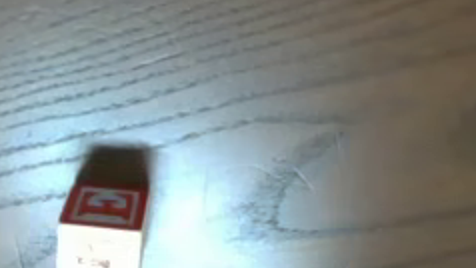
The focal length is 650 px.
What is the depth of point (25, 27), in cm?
23.0
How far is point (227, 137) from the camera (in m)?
0.250
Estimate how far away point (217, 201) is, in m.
0.262
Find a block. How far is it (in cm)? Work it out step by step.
Position in the image: (105, 211)
Opposite edges: (59, 235), (143, 244)
Size in the image = √((143 - 59)² + (244 - 235)²) = 84 px
Physical size ≈ 3.0 cm
Distance from the camera = focal length × physical size / size in the image = 650 × 3.0 / 84 = 23.2 cm
